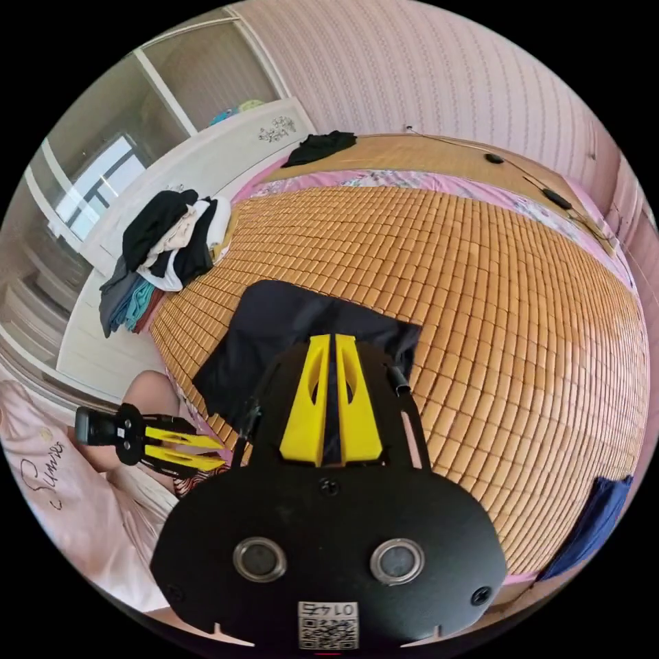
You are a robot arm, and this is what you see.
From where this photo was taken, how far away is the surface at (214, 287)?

48.8 cm

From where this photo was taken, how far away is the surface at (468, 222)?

33.6 cm

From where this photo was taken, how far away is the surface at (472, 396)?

20.9 cm

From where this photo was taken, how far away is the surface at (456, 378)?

22.5 cm

